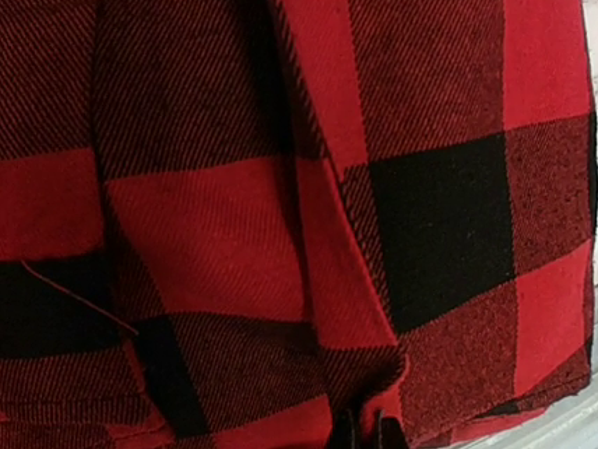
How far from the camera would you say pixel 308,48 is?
~0.089 m
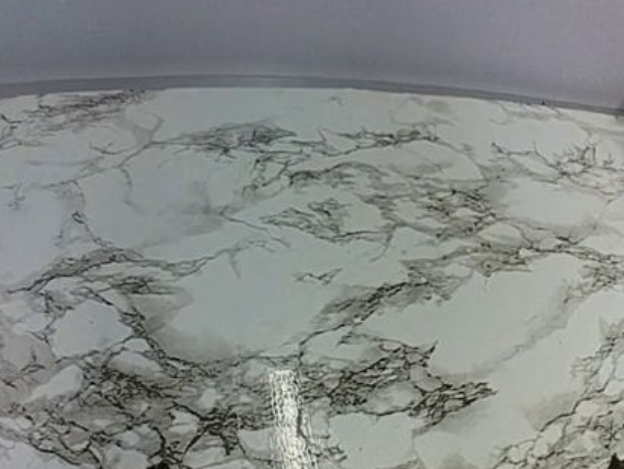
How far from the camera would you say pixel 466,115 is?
~0.513 m
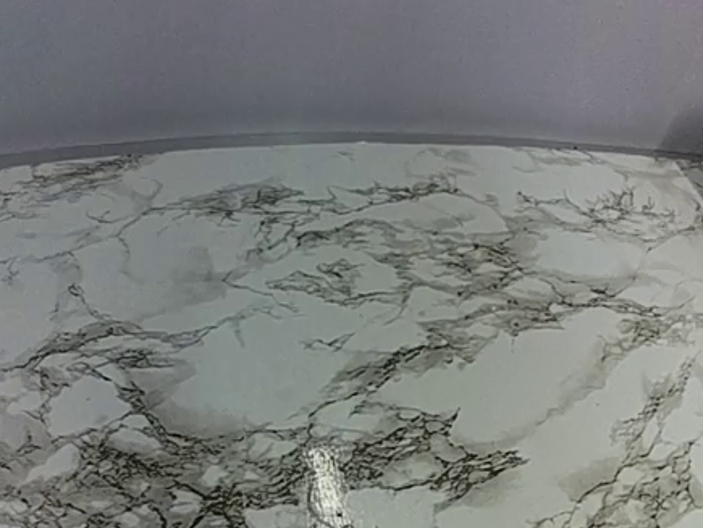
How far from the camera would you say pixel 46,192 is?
~0.428 m
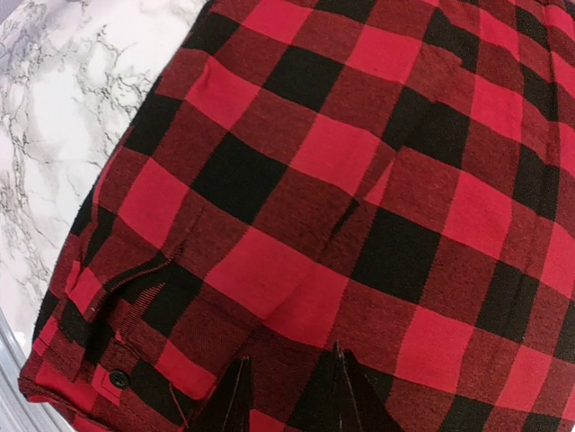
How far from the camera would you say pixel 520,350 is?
~0.130 m
